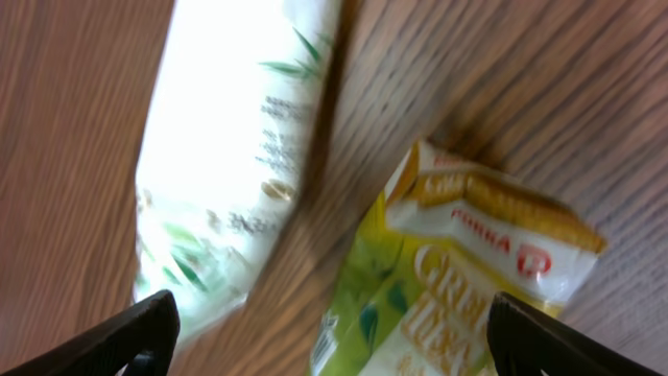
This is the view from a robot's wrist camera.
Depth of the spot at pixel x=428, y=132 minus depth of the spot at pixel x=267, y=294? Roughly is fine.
That's about -2 inches.
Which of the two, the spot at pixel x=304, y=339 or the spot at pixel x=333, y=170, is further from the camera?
The spot at pixel x=304, y=339 is the more distant one.
